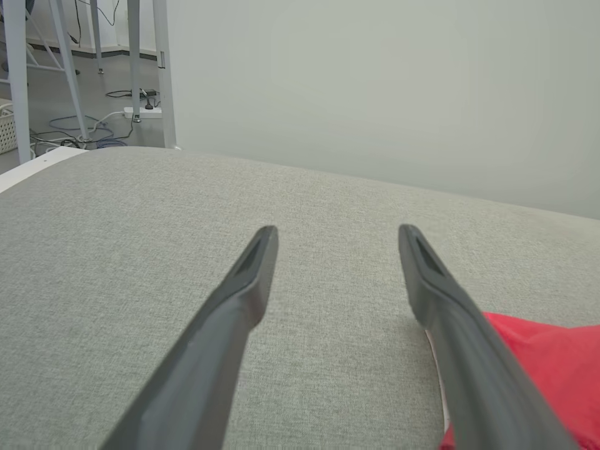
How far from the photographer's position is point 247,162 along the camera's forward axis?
48.8cm

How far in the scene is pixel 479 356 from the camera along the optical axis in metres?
0.059

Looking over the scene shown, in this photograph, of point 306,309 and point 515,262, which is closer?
point 306,309

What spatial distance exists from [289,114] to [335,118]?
0.104 meters

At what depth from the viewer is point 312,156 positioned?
72.7 centimetres

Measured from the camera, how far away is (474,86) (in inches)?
22.70

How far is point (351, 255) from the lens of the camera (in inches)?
12.14

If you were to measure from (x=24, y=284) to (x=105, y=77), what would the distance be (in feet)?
8.257

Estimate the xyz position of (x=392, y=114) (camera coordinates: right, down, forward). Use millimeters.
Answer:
(201, -240, 639)

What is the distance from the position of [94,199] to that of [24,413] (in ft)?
0.743

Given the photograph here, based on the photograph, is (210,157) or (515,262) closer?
(515,262)

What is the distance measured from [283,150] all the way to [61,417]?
63.1cm

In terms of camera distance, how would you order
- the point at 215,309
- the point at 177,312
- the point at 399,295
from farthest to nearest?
the point at 399,295 > the point at 177,312 > the point at 215,309

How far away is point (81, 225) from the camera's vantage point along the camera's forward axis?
306 millimetres

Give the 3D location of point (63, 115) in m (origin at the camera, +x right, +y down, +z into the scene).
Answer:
(-1.132, -0.526, 1.494)

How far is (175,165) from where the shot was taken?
0.438 m

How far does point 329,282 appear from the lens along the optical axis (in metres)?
0.276

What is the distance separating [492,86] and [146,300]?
69.0 centimetres

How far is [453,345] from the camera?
6.5 centimetres

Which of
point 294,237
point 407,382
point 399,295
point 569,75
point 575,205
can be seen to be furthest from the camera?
point 575,205

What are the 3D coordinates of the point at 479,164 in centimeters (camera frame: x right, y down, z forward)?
(41.3, -14.1, 66.4)

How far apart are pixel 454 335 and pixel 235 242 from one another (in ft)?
0.850

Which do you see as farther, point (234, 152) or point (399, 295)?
point (234, 152)
